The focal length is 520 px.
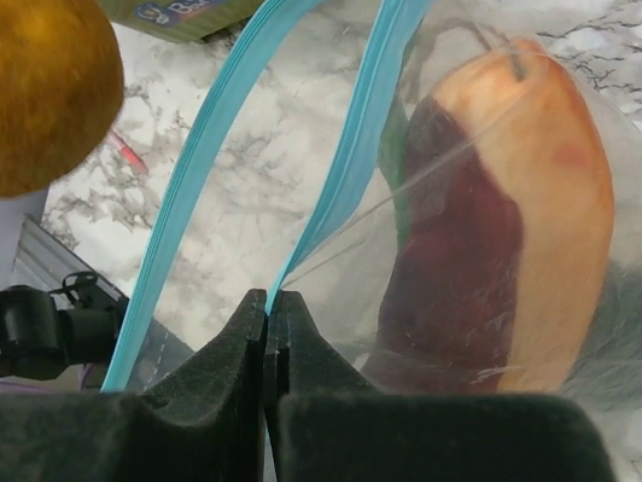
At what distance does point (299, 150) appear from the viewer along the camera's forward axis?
45.6 cm

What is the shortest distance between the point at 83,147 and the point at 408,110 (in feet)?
0.320

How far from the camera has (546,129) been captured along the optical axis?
0.170 m

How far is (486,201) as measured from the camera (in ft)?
0.579

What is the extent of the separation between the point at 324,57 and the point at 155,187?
249 mm

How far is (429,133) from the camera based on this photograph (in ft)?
0.554

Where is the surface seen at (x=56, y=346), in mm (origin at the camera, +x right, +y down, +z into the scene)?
(-265, 105, 511)

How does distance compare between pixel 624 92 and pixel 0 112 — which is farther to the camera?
pixel 624 92

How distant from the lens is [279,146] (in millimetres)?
471

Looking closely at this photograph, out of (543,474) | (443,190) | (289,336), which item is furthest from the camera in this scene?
(443,190)

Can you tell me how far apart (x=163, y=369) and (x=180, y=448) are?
1.768 ft

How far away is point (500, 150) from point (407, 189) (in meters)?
0.032

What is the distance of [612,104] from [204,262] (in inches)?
14.60

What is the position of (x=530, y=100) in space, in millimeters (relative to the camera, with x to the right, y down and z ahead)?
(66, -44, 167)

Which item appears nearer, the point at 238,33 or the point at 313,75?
the point at 313,75

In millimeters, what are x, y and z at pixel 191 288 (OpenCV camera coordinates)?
(-133, 48, 531)

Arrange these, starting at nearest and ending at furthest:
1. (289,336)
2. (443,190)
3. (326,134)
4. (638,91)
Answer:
(289,336) < (443,190) < (638,91) < (326,134)

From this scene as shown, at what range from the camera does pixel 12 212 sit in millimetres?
757

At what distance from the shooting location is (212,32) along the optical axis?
1.628 feet

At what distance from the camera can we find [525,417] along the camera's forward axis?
3.4 centimetres

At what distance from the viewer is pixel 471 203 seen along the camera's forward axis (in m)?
0.176

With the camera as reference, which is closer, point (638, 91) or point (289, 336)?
point (289, 336)

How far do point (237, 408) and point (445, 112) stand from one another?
0.128 m
